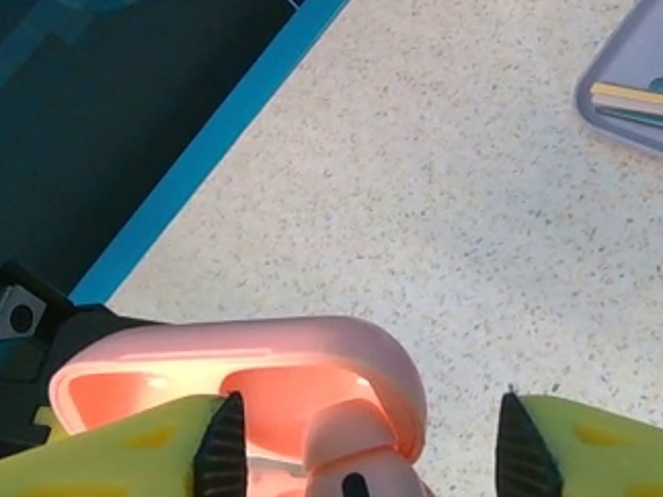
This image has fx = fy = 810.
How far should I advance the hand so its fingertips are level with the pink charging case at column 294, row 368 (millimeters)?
Around 13 millimeters
